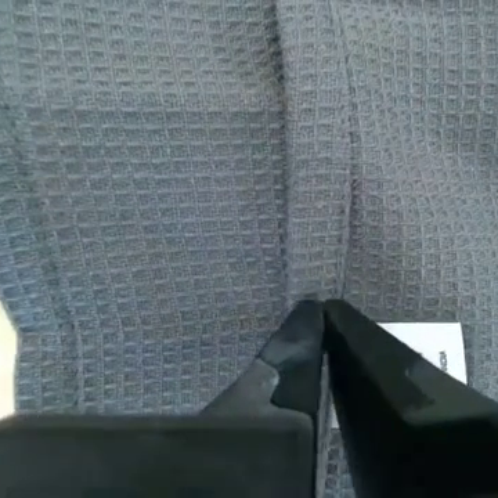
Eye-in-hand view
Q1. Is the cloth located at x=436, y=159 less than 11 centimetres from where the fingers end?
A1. Yes

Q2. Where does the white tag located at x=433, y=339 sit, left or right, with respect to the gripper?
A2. Right

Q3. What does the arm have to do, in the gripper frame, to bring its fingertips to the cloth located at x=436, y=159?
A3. 3.0 centimetres to the right, 3.7 centimetres up, 2.1 centimetres forward

